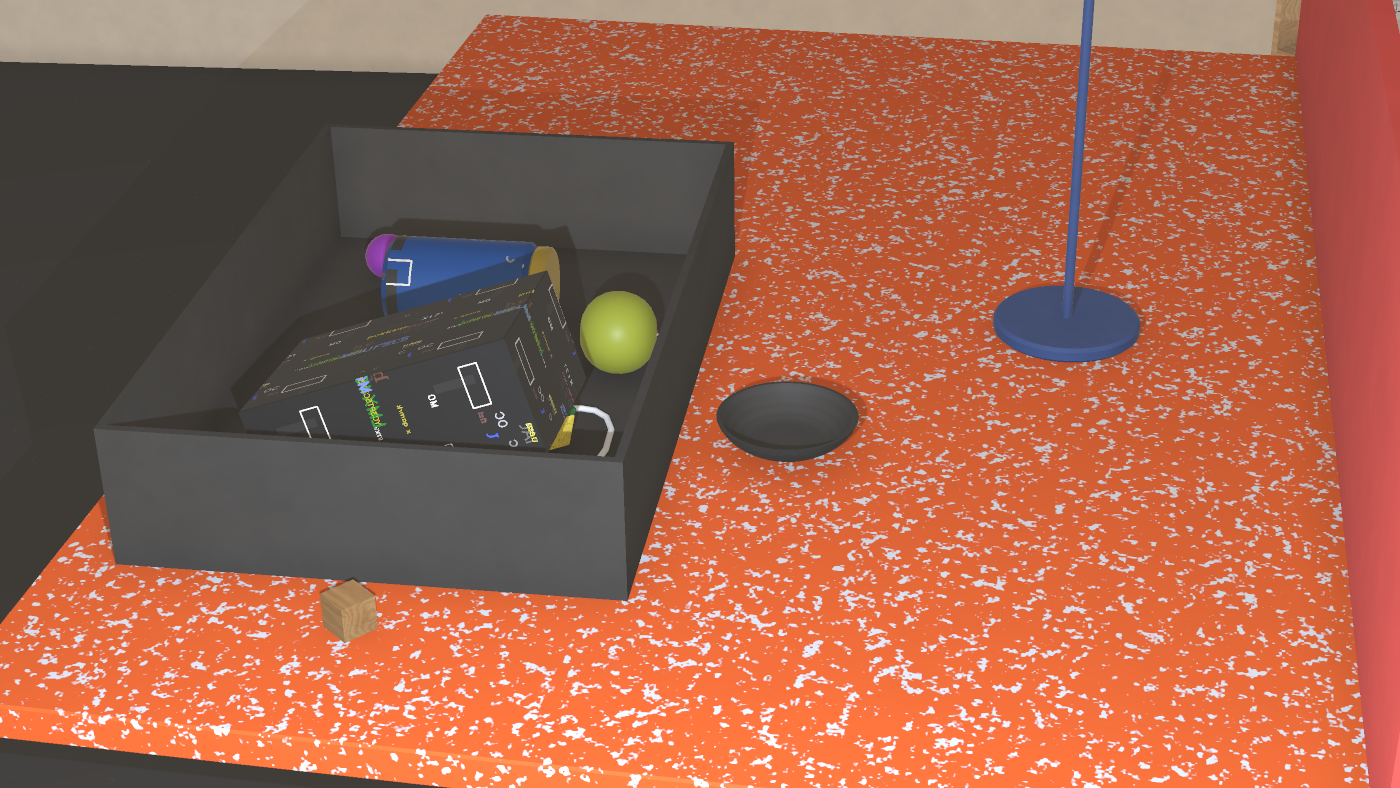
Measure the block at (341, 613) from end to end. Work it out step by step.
Physical size ≈ 4.2 cm
Edges: (323, 622), (374, 600)
Apparent size = √((374 − 323)² + (622 − 600)²) = 56 px
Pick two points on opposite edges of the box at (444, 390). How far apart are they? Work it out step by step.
Physical size ≈ 24.4 cm
Edges: (285, 435), (576, 353)
Apparent size = √((576 − 285)² + (435 − 353)²) = 302 px
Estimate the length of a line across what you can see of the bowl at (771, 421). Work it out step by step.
Physical size ≈ 11.6 cm
Edges: (717, 421), (857, 421)
Apparent size = 857 − 717 = 140 px
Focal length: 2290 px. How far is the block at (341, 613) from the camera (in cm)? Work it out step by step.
Distance = focal length × physical size / apparent size = 2290 × 4.2 / 56 = 171.8 cm
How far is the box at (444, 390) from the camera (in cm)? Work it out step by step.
Distance = focal length × physical size / apparent size = 2290 × 24.4 / 302 = 185.0 cm
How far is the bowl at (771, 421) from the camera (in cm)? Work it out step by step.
Distance = focal length × physical size / apparent size = 2290 × 11.6 / 140 = 189.7 cm
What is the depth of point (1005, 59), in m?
2.688
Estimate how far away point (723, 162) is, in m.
2.129
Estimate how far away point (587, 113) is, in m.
2.559
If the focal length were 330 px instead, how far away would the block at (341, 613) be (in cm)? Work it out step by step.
Distance = focal length × physical size / apparent size = 330 × 4.2 / 56 = 24.8 cm
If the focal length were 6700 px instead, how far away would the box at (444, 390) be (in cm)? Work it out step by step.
Distance = focal length × physical size / apparent size = 6700 × 24.4 / 302 = 541.3 cm
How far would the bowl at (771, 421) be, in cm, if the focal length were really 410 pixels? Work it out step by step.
Distance = focal length × physical size / apparent size = 410 × 11.6 / 140 = 34.0 cm
